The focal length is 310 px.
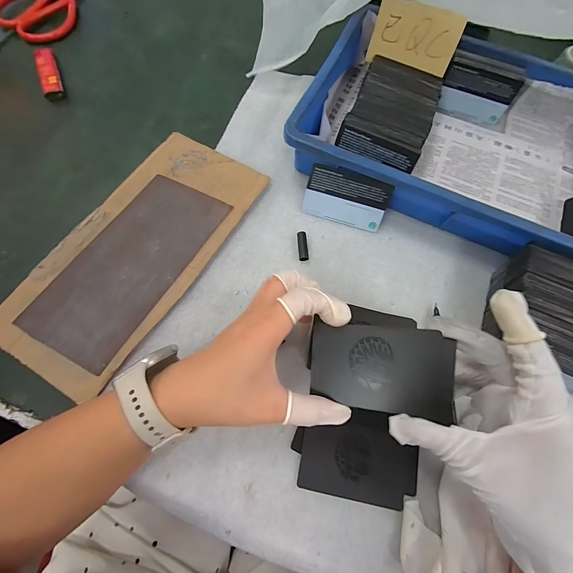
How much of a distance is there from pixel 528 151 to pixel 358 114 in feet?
0.74

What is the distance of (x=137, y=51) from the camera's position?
400 mm

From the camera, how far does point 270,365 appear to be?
200 mm

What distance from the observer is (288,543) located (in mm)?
251

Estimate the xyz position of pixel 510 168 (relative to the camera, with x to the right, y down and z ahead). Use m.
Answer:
(0.267, -0.142, 0.362)

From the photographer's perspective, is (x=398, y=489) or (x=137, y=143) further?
(x=137, y=143)

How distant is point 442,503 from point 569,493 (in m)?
0.10

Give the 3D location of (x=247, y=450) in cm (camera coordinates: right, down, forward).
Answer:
(-3.3, 13.5, 26.6)

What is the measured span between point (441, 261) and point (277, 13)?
404 mm

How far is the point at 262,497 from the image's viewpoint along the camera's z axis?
25.6 cm

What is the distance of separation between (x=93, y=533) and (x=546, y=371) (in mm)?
475

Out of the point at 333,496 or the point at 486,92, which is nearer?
the point at 333,496

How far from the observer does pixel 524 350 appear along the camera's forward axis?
0.18m

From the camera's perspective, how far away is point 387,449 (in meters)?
0.27

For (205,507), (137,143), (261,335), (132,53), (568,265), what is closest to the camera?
(261,335)

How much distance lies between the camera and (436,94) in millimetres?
340

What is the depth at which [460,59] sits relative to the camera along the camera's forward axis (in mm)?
352

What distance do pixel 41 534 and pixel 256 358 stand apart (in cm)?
18.1

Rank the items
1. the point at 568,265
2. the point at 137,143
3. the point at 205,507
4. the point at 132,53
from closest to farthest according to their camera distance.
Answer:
1. the point at 205,507
2. the point at 568,265
3. the point at 137,143
4. the point at 132,53

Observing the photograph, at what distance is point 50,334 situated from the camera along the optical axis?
0.909 feet

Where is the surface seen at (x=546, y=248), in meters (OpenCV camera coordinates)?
(0.234, -0.036, 0.279)

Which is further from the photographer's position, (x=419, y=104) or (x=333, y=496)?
(x=419, y=104)

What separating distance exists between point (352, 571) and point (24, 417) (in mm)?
291
